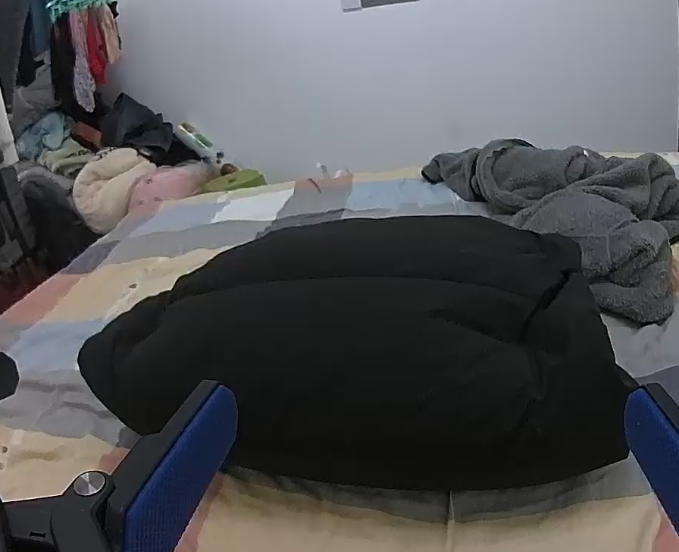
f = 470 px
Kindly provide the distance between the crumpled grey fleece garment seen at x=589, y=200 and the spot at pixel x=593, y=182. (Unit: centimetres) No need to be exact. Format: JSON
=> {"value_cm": 7}
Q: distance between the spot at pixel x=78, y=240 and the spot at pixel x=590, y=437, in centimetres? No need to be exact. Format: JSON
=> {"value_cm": 211}
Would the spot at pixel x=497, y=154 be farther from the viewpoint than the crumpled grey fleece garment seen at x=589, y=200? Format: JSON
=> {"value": true}
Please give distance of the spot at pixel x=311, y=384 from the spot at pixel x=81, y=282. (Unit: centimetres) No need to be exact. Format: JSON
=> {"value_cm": 84}
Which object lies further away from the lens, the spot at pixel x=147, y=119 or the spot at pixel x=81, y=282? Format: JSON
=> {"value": "spot at pixel x=147, y=119"}
